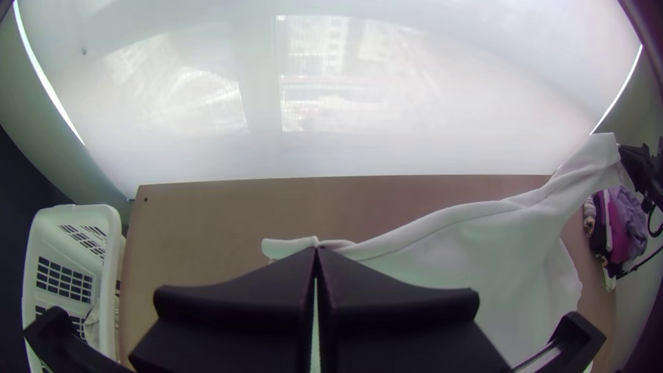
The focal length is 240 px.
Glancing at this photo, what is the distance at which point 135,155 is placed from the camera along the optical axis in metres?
0.55

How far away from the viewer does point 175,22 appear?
0.29 metres

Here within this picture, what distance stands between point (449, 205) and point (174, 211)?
1.288ft

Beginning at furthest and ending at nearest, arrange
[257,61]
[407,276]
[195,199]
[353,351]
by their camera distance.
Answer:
[257,61], [195,199], [407,276], [353,351]

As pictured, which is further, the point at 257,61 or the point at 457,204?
the point at 257,61

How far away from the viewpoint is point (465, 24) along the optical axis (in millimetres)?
305

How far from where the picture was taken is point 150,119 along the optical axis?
457 millimetres

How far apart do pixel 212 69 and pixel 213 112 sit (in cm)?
11.2

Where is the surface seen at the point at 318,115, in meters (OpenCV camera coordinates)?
(0.009, -0.170, 0.520)

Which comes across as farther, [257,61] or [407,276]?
[257,61]

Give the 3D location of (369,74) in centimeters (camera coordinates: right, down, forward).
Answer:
(11.0, -23.4, 42.9)

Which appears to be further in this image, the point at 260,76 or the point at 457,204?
the point at 260,76

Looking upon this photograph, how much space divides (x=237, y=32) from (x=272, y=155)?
343mm

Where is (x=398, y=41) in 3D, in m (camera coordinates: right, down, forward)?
(0.156, -0.280, 0.364)

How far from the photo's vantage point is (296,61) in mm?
397

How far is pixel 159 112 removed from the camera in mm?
447

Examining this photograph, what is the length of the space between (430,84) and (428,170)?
0.33 meters

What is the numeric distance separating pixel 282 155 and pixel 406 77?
0.37 m

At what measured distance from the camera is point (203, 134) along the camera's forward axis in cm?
53.0

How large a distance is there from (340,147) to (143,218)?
0.48 m

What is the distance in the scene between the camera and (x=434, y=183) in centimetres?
32.9

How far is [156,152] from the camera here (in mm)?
555

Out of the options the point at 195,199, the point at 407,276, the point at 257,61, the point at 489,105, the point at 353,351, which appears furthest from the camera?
the point at 489,105
